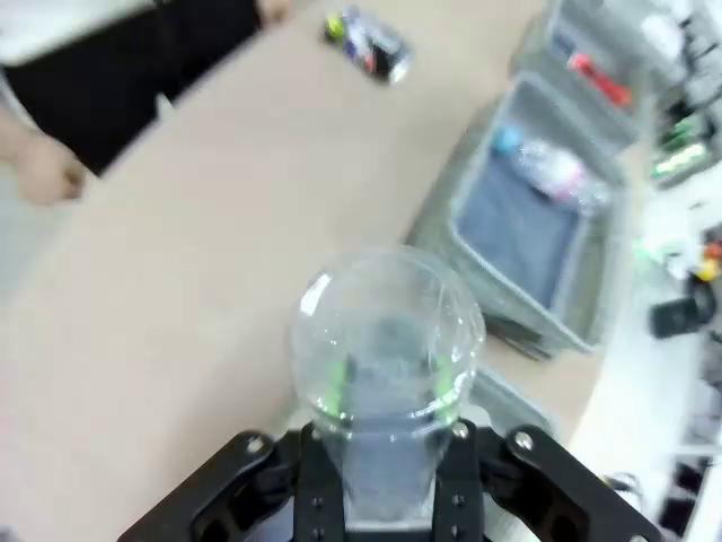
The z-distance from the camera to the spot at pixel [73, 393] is 28.3 centimeters.
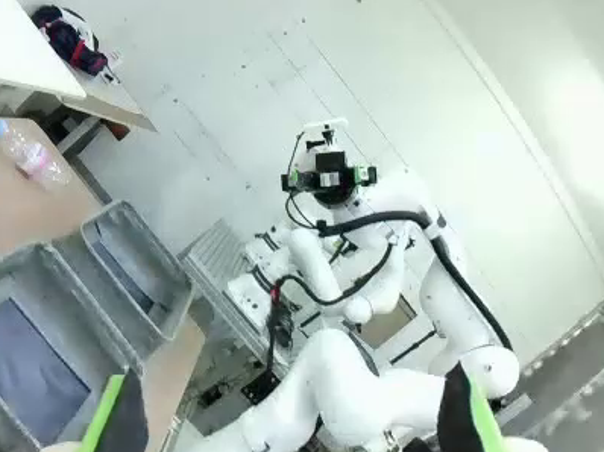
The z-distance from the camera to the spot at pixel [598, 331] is 365.6 centimeters.
